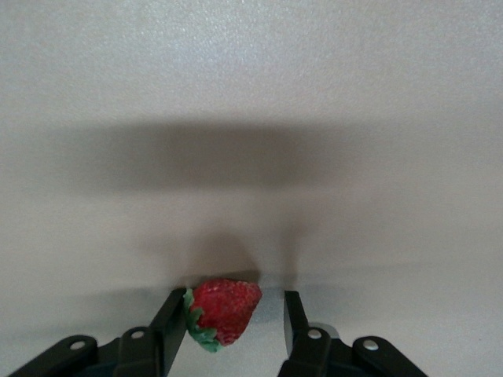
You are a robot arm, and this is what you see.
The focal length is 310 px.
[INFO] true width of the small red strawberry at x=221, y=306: 3.2 cm.
